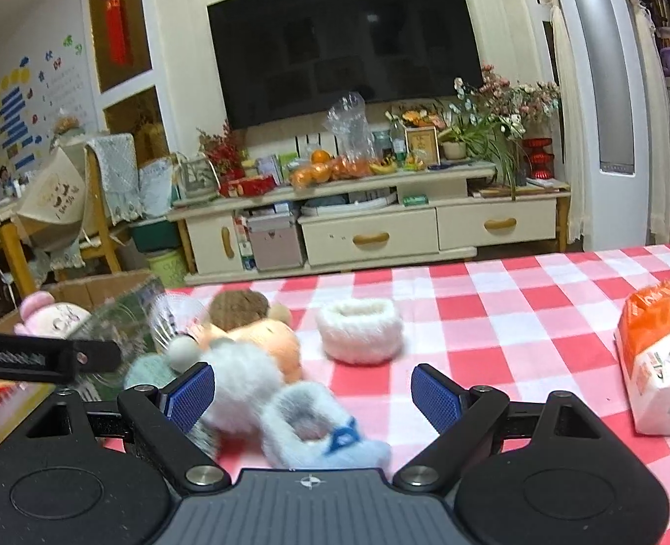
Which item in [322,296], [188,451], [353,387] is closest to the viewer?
[188,451]

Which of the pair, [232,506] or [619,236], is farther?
[619,236]

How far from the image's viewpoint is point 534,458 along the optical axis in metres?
0.058

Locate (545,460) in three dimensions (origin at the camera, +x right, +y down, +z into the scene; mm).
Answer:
(41, 36, 57)

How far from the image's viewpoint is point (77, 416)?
0.233ft

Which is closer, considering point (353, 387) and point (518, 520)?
point (518, 520)

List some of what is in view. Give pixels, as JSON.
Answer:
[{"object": "slipper", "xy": [320, 428]}]

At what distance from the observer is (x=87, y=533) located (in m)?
0.037

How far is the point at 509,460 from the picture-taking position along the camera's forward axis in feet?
0.194

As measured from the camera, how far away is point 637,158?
1.003 meters

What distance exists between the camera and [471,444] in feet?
0.229

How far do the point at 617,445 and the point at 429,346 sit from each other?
0.296 m

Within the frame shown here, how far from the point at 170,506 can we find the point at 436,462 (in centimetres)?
5.0

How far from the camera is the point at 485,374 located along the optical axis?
0.956 ft

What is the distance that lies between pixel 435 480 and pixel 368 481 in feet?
0.041

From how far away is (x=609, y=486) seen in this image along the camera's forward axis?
1.79 inches

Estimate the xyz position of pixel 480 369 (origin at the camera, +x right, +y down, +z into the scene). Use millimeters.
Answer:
(128, 83, 301)

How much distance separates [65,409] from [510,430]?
12.3 centimetres
